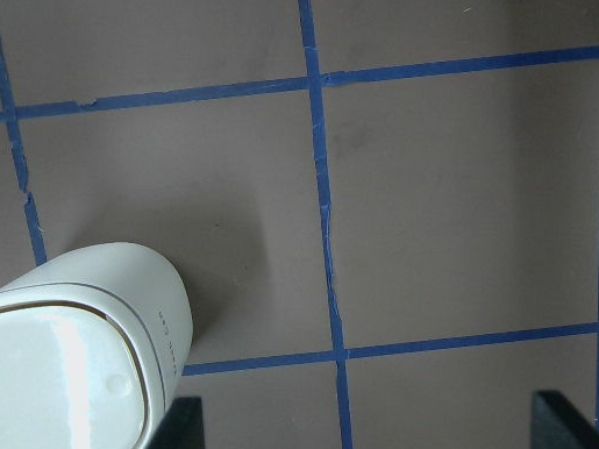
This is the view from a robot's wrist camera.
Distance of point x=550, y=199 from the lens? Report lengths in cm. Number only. 44.5
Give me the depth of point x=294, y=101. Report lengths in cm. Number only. 42.9
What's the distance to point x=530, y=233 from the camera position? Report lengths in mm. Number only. 453
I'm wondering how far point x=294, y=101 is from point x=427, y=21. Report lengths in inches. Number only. 4.8
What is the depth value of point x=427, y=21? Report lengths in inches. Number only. 16.2
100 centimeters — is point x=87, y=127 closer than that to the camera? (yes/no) Yes.
